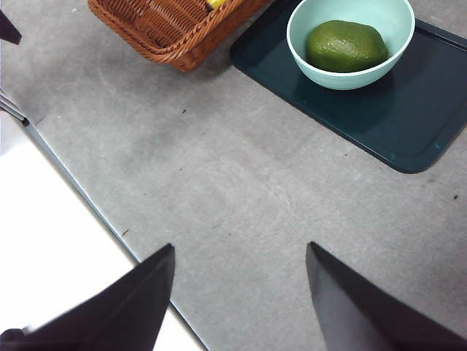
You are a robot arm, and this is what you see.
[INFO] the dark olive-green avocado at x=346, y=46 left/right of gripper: right
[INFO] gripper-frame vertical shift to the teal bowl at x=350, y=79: up 4.3 cm
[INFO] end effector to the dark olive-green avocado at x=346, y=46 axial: 24.4 cm
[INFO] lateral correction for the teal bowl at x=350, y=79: right
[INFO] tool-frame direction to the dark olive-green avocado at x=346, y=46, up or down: up
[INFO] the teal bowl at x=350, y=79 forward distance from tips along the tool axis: 21.6 cm
